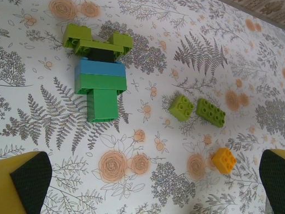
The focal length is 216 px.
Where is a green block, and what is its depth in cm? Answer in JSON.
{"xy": [99, 77], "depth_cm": 28.1}
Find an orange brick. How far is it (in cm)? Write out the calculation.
Position in the image: (224, 160)
Edges: (216, 167), (232, 154)
Size in the image = sqrt((232 - 216)^2 + (167 - 154)^2) = 21 px
Physical size: about 3.6 cm
Distance = focal length * physical size / size in the image = 216 * 3.6 / 21 = 37.0 cm
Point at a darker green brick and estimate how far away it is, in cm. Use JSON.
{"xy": [210, 112], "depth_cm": 39.5}
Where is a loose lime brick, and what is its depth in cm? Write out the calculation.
Position in the image: (181, 107)
Edges: (172, 102), (191, 113)
Size in the image = sqrt((191 - 172)^2 + (113 - 102)^2) = 22 px
Physical size: about 3.5 cm
Distance = focal length * physical size / size in the image = 216 * 3.5 / 22 = 34.4 cm
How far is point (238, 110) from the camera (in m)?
0.46
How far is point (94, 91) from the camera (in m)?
0.27
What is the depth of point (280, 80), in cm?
59.6
